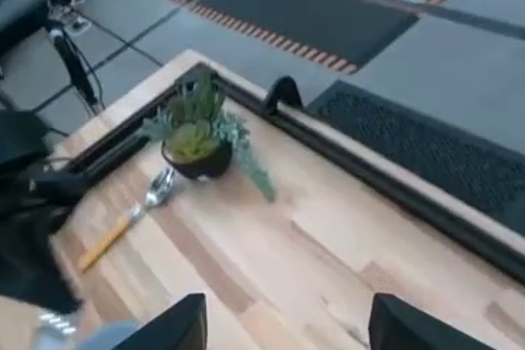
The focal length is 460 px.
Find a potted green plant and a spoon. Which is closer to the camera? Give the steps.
Potted green plant: at (201, 134), depth ≈ 61.8 cm
Spoon: at (163, 183), depth ≈ 68.7 cm
Compare the depths: 61.8 < 68.7
Closer: potted green plant
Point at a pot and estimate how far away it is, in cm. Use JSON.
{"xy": [207, 169], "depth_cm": 64.0}
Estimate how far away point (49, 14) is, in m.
1.048
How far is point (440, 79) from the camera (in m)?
1.862
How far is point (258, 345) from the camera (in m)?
0.492
